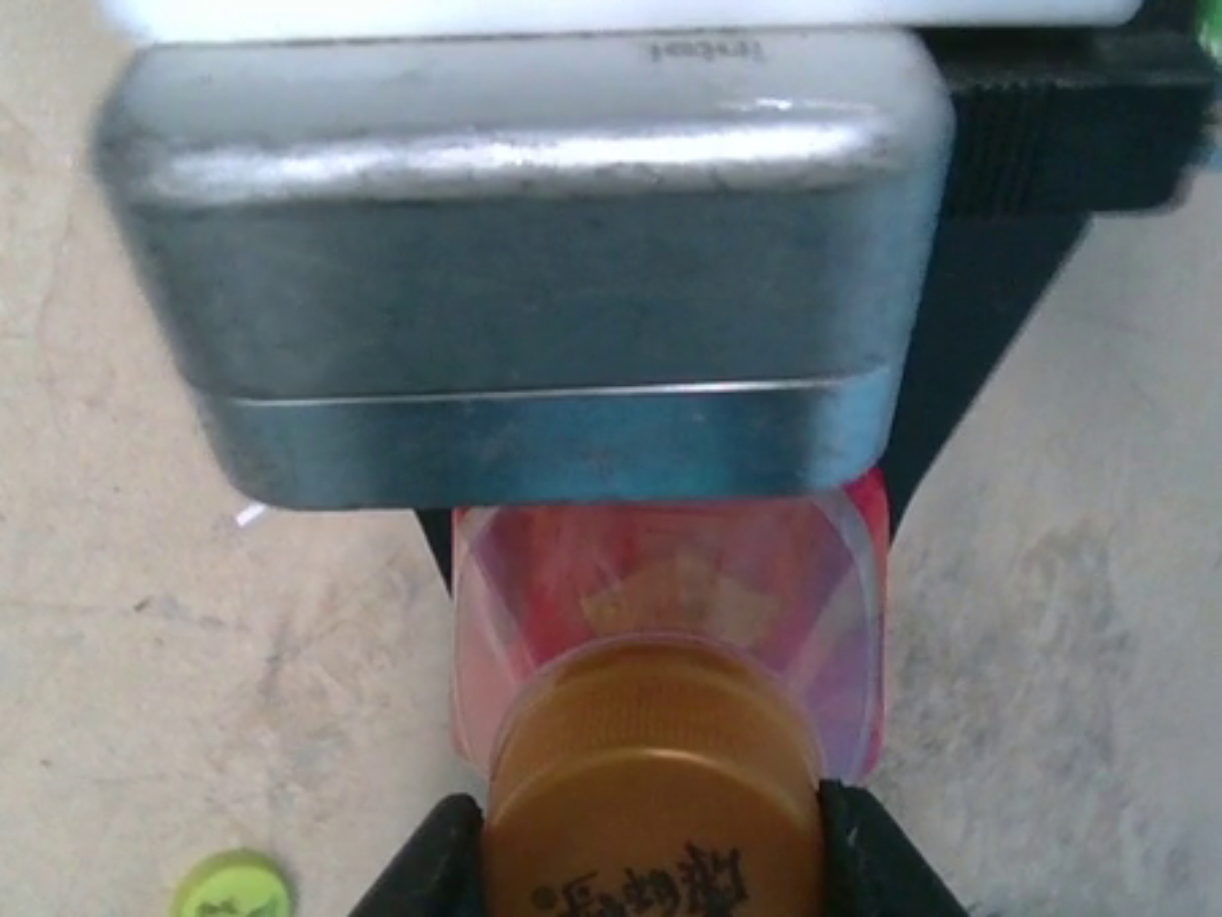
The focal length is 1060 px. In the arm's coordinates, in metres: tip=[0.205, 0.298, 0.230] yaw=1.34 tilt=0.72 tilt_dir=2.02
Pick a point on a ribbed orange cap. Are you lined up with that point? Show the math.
Ribbed orange cap: at (655, 885)
Spot straight below the gripper: (657, 844)
Offset right in the image ≈ -0.005 m
Offset up in the image ≈ 0.001 m
Image right, in the arm's axes = (cos(yaw), sin(yaw)) = (cos(1.34), sin(1.34)) = (0.229, 0.973)
Image up, in the arm's axes = (-sin(yaw), cos(yaw)) = (-0.973, 0.229)
Move = offset right · image right + offset up · image up = -0.005 · (0.229, 0.973) + 0.001 · (-0.973, 0.229) = (-0.002, -0.005) m
New position = tip + move = (0.205, 0.298) + (-0.002, -0.005) = (0.203, 0.293) m
Distance to move = √((-0.002)² + (-0.005)²) = 0.005 m
Lined up (within 0.02 m)? 0.005 < 0.02, so yes
